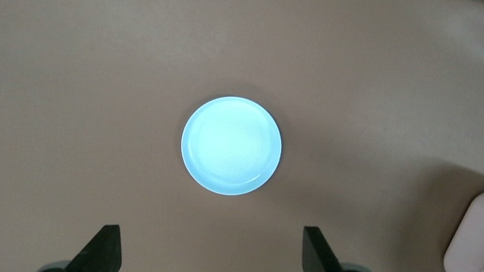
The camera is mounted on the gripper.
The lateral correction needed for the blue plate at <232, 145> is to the right.
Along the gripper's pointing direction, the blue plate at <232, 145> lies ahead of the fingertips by 43 centimeters.
